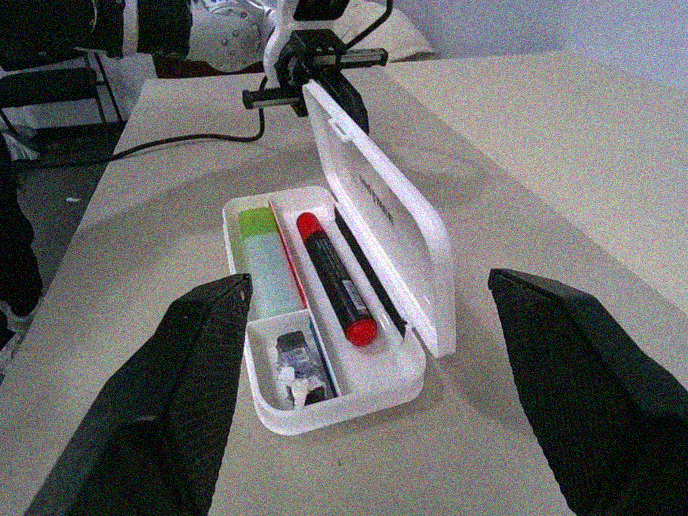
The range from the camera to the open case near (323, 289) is two hundred seventy-five millimetres.
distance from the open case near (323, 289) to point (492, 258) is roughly one hundred twenty-six millimetres
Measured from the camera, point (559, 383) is seventy-three millimetres away.
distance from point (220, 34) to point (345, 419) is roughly three hundred twenty-seven millimetres
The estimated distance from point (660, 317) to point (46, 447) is three hundred thirty-nine millimetres.
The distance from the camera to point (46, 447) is one hundred ninety-four millimetres.
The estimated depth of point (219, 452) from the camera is seventy-eight millimetres.
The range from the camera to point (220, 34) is three hundred fifty-seven millimetres.
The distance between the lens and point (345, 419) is two hundred two millimetres.
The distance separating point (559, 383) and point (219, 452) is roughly sixty-two millimetres.
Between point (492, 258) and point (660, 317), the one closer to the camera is point (660, 317).
